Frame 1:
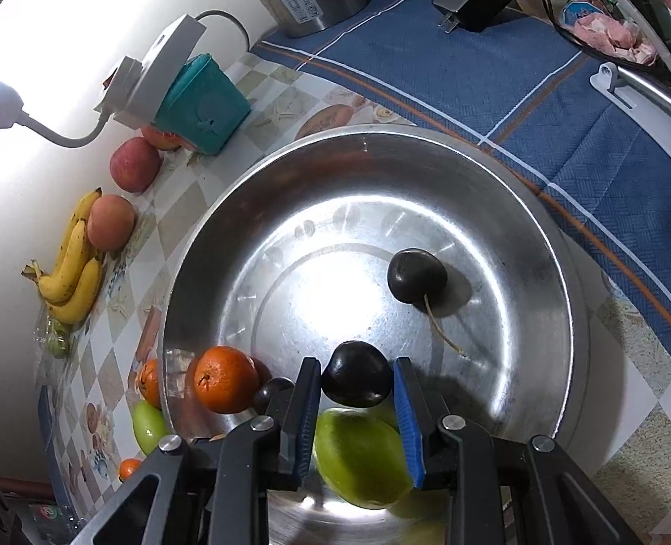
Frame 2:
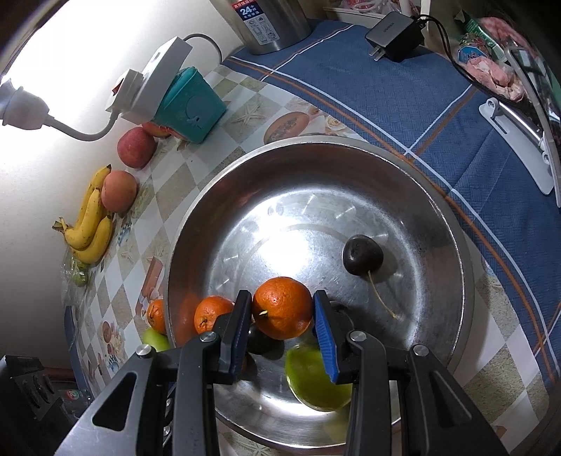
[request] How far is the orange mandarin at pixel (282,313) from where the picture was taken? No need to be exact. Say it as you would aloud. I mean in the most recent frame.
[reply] four inches
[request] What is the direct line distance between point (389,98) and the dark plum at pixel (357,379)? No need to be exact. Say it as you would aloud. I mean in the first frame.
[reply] eight inches
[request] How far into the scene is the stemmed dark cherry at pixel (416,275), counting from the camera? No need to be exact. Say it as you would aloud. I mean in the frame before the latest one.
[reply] five inches
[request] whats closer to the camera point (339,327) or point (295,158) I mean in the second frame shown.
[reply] point (339,327)
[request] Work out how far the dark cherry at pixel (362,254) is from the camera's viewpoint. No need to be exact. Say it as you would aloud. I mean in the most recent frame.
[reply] five inches
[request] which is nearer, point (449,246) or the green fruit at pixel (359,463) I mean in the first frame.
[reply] the green fruit at pixel (359,463)
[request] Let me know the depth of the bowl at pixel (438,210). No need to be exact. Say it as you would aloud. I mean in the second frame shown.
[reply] four inches
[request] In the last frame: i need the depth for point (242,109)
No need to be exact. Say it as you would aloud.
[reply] nine inches
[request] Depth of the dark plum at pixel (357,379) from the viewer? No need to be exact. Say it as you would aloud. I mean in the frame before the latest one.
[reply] four inches
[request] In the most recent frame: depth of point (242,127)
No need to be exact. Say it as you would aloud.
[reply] nine inches
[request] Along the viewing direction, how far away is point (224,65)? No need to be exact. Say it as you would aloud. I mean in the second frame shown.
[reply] twelve inches
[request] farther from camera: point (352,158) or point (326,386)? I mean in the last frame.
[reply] point (352,158)
